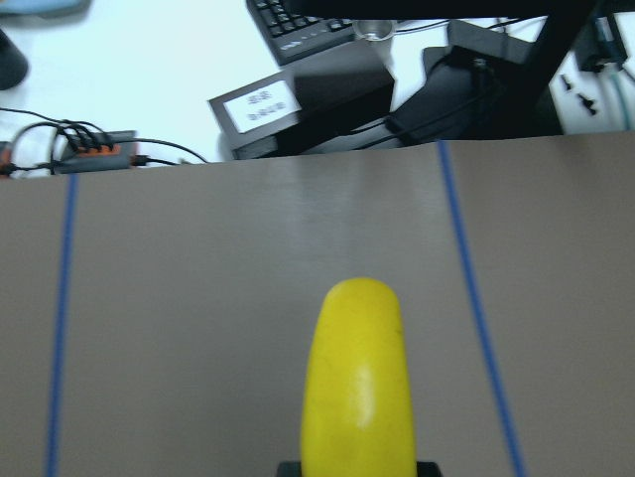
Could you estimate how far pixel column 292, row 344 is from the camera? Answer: 45 cm
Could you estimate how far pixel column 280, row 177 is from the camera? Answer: 51 cm
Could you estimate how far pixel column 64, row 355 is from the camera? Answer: 50 cm
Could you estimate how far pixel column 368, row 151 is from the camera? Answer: 50 cm
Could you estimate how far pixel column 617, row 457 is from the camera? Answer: 36 cm
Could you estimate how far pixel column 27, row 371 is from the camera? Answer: 50 cm
